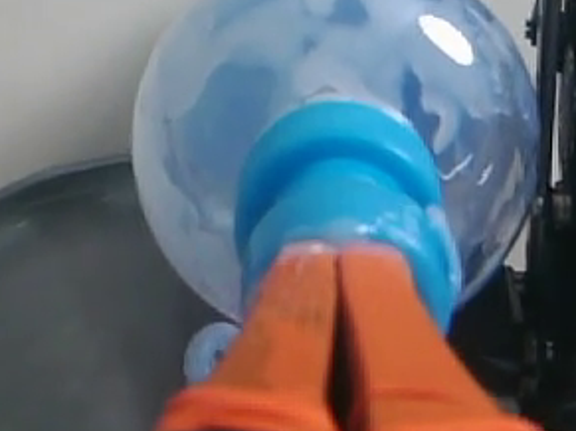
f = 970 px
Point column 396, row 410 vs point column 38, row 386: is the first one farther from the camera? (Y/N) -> N
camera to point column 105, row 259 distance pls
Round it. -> Around 36 cm
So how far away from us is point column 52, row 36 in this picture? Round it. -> Around 36 cm
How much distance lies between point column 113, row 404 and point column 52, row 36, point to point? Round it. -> Around 13 cm
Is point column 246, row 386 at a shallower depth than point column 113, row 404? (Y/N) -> Y
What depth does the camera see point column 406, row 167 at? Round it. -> Around 13 cm
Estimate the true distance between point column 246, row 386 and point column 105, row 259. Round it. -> Around 28 cm
